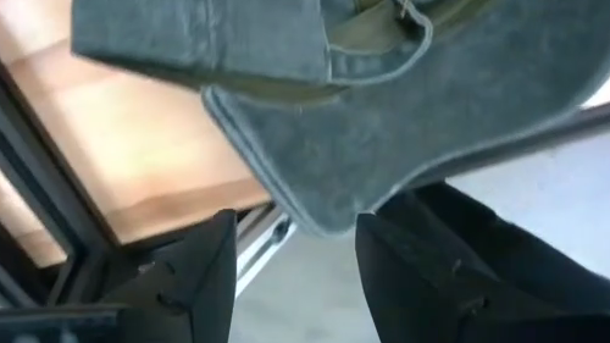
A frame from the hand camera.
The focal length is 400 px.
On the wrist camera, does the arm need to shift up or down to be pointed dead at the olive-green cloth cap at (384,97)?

up

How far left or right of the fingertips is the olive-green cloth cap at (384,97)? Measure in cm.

4.0 to the right

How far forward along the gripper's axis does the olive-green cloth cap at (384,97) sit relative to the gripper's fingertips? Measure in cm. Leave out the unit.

6.9

